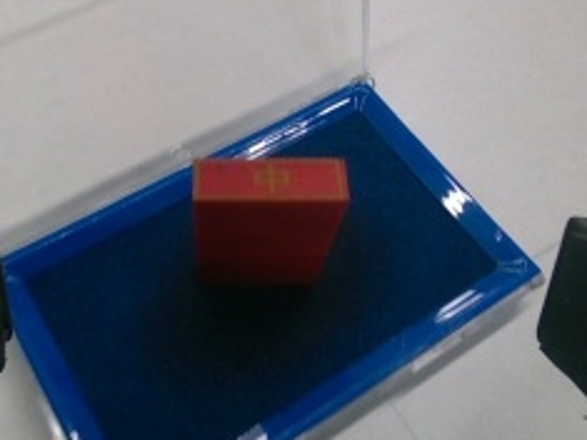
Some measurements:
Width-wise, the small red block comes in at 0.033 metres.
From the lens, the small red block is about 0.123 metres away.
